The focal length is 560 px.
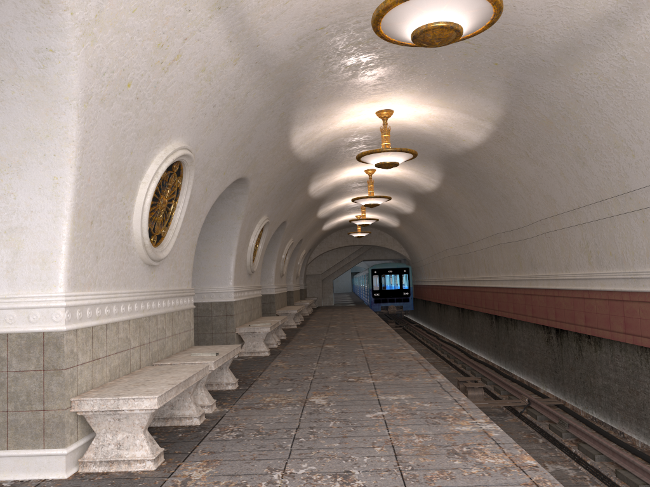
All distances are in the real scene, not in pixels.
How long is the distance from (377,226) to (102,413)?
939 inches

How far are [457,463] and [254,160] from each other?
5578 millimetres

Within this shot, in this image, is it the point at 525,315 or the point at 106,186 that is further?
the point at 525,315

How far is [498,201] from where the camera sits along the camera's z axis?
11.4m

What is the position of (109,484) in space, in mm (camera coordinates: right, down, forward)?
(-1375, 1537, 3591)

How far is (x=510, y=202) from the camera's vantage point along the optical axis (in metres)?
10.8

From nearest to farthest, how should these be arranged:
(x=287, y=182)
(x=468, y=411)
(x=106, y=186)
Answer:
1. (x=106, y=186)
2. (x=468, y=411)
3. (x=287, y=182)

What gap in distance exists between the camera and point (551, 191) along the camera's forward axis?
29.0 feet

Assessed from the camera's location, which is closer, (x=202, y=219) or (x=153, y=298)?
(x=153, y=298)

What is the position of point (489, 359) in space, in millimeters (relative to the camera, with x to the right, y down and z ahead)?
(4325, 3070, 14838)

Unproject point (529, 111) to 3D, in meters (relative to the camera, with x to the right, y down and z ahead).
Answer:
(2.74, -1.78, 7.56)

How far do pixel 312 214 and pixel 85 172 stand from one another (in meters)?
13.9

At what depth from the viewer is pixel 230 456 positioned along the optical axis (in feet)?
13.4

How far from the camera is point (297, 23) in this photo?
17.8 feet

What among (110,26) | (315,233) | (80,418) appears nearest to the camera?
(110,26)

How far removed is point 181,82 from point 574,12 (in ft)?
12.0

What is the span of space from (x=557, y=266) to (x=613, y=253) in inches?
80.3

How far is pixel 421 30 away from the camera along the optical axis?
4259mm

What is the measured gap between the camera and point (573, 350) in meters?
9.33

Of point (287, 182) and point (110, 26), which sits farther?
point (287, 182)

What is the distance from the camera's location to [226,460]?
3984 millimetres

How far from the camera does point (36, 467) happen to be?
376cm

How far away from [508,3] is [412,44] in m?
1.40
